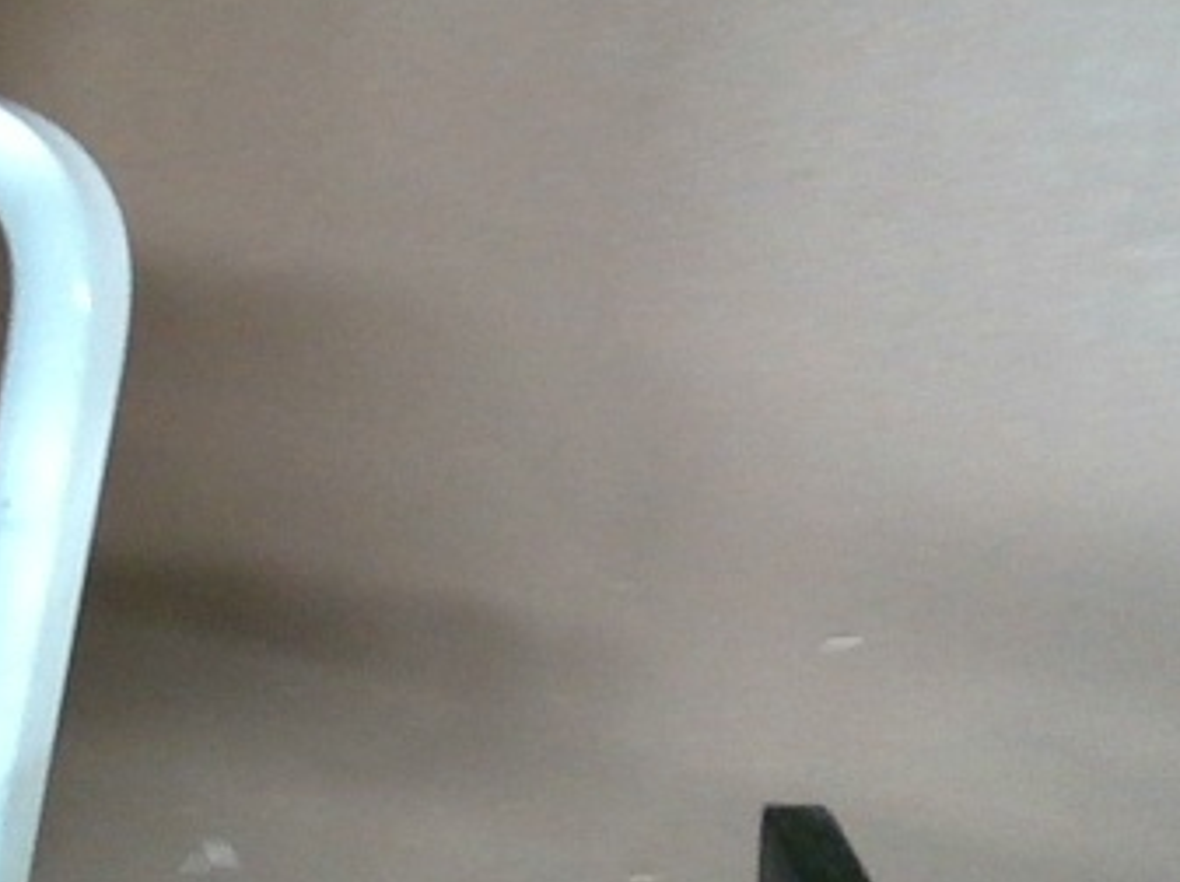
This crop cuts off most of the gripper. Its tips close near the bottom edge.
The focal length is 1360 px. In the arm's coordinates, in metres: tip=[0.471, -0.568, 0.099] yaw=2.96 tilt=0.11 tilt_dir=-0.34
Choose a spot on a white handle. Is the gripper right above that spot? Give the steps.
White handle: at (15, 561)
Going straight down, the gripper lands at: (451, 637)
Error right in the image ≈ -0.024 m
Error up in the image ≈ 0.047 m
Image right, in the arm's axes = (cos(yaw), sin(yaw)) = (cos(2.96), sin(2.96)) = (-0.984, 0.181)
Image up, in the arm's axes = (-sin(yaw), cos(yaw)) = (-0.181, -0.984)
Move = error right · image right + error up · image up = -0.024 · (-0.984, 0.181) + 0.047 · (-0.181, -0.984) = (0.015, -0.051) m
New position = tip + move = (0.471, -0.568) + (0.015, -0.051) = (0.486, -0.619) m
Length of the move = √(0.015² + (-0.051)²) = 0.053 m
Lined up (within 0.02 m)? 0.053 ≥ 0.02, so no
